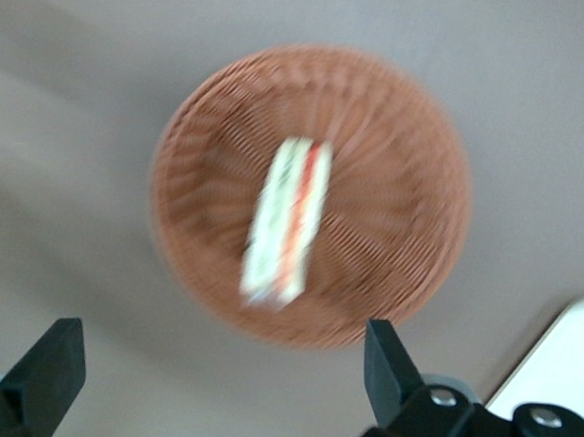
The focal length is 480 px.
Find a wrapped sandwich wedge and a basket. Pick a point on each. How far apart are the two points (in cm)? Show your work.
Wrapped sandwich wedge: pixel (288, 222), depth ≈ 41.8 cm
Basket: pixel (189, 122), depth ≈ 44.0 cm
Difference across the image ≈ 12.6 cm
Depth difference = 44.0 - 41.8 = 2.2 cm
Straight-line distance = √(difference across the image² + depth difference²) = √(12.6² + 2.2²) = 12.8 cm
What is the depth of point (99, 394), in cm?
58.2
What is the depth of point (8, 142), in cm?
51.9
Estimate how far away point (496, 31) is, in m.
0.441
